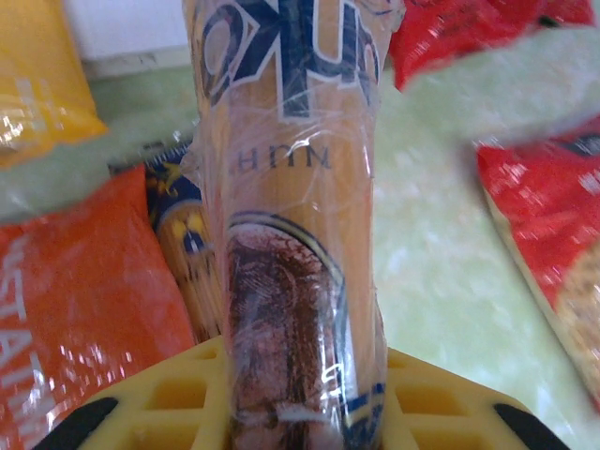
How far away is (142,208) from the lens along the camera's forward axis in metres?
0.210

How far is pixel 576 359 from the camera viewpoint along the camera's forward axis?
0.855ft

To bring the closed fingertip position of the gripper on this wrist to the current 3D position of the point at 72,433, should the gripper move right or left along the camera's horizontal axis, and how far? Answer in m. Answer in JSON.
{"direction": "left", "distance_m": 0.034}

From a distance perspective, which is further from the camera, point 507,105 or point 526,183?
point 507,105

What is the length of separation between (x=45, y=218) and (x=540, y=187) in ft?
1.056

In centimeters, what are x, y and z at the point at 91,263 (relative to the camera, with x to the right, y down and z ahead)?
(-10.3, 1.9, 18.0)

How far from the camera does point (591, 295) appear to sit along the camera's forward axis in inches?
9.89

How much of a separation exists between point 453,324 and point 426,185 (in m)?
0.108

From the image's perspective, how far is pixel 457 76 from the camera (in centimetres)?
33.1

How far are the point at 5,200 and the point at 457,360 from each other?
321 millimetres

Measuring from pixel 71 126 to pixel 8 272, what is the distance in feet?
0.254

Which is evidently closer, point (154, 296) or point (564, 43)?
point (154, 296)

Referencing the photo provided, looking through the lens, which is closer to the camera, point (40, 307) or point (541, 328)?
point (40, 307)

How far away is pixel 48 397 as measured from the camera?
0.530 feet

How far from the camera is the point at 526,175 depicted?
25.9 centimetres

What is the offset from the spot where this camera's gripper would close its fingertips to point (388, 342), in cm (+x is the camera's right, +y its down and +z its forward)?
(6.0, 5.1, 15.6)

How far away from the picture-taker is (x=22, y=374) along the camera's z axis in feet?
0.525

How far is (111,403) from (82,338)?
0.130 meters

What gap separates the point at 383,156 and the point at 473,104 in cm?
10.6

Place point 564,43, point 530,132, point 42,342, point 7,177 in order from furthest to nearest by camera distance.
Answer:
1. point 564,43
2. point 530,132
3. point 7,177
4. point 42,342

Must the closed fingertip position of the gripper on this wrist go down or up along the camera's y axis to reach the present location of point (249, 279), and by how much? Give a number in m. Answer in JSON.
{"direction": "up", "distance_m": 0.022}

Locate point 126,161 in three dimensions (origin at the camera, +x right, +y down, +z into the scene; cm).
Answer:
(-11.8, -4.3, 24.8)

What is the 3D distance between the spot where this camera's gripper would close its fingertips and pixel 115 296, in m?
0.123

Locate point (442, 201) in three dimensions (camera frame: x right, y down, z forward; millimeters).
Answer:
(113, -19, 290)

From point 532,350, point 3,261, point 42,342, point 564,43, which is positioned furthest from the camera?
point 564,43

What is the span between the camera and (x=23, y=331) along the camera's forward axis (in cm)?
16.3

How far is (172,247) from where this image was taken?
0.215 m
